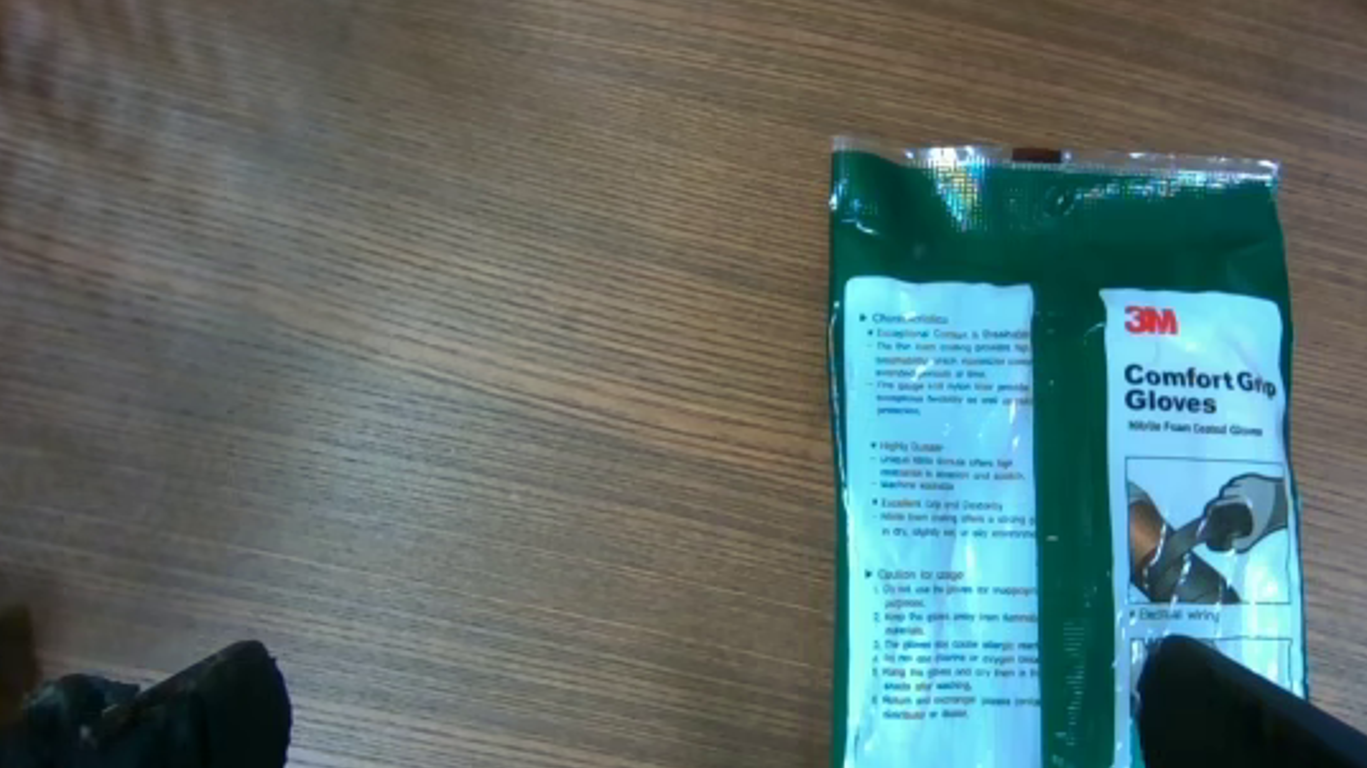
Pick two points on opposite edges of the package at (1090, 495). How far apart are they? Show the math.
Physical span ≈ 12.6 cm
Edges: (843, 497), (1292, 494)
Apparent span = √((1292 − 843)² + (497 − 494)²) = 449 px
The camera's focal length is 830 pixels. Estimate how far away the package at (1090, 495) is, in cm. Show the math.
Distance from the camera = focal length × physical span ÷ apparent span = 830 × 12.6 ÷ 449 = 23.3 cm
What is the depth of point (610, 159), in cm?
24.3
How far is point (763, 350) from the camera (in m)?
0.24
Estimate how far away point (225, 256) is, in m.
0.23
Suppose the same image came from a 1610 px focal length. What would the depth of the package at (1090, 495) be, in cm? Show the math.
Distance from the camera = focal length × physical span ÷ apparent span = 1610 × 12.6 ÷ 449 = 45.2 cm
